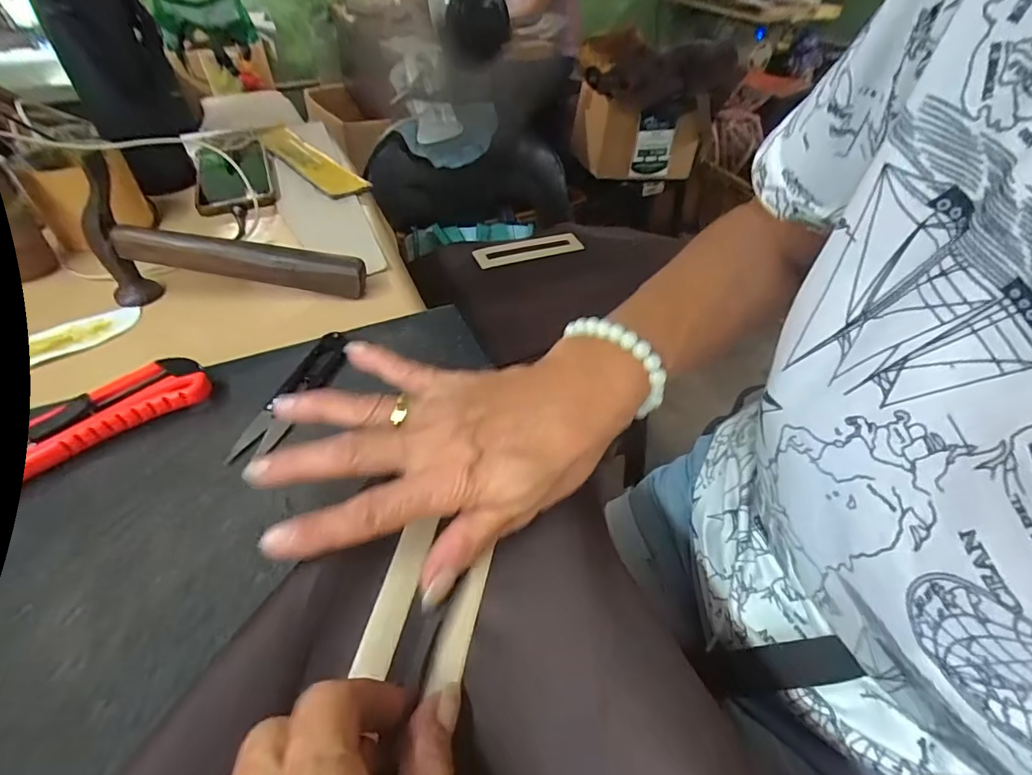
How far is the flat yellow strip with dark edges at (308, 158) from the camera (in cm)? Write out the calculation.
Opposite edges: (263, 133), (357, 195)
Actual span ≈ 13.7 cm
Span in the image = √((357 - 263)² + (195 - 133)²) = 113 px
Focal length ≈ 500 px
Depth = focal length × actual span / span in the image = 500 × 13.7 / 113 = 60.6 cm
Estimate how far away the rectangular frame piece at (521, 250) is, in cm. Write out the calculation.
Opposite edges: (475, 260), (579, 240)
Actual span ≈ 15.0 cm
Span in the image = √((579 - 475)² + (260 - 240)²) = 106 px
Depth = focal length × actual span / span in the image = 500 × 15.0 / 106 = 70.8 cm
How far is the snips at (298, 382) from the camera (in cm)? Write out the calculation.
Opposite edges: (341, 332), (231, 464)
Actual span ≈ 9.9 cm
Span in the image = √((341 - 231)² + (464 - 332)²) = 172 px
Depth = focal length × actual span / span in the image = 500 × 9.9 / 172 = 28.8 cm
